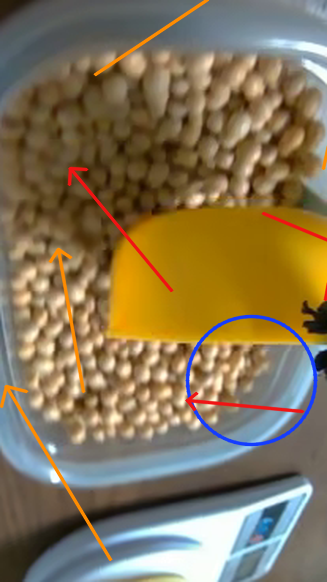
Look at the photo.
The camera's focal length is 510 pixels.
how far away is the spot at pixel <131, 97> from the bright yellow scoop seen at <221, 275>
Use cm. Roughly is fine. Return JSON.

{"value_cm": 6}

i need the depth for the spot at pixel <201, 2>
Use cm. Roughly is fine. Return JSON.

{"value_cm": 11}

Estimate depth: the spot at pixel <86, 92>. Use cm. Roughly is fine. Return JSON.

{"value_cm": 14}

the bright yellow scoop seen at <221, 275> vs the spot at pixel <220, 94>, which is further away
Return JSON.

{"value": "spot at pixel <220, 94>"}

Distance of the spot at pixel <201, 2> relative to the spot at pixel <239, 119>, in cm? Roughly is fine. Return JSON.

{"value_cm": 4}

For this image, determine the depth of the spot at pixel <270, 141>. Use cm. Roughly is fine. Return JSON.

{"value_cm": 15}

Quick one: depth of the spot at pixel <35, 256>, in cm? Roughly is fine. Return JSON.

{"value_cm": 16}

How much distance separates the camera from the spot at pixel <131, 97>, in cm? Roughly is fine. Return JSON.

{"value_cm": 14}

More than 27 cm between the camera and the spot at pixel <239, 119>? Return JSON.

{"value": false}

